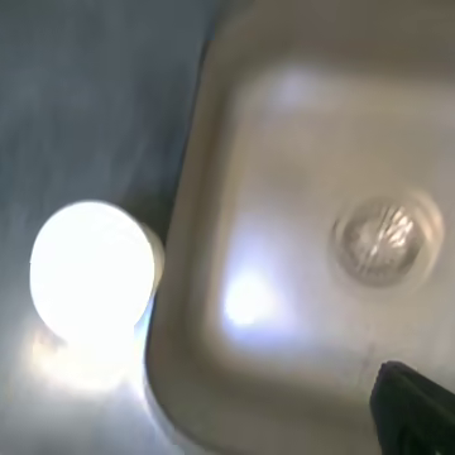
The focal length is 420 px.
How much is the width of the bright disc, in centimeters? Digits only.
7.4
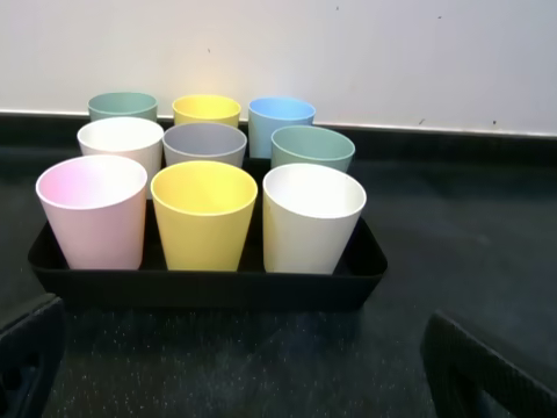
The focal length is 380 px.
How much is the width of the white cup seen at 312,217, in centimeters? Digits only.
6.3
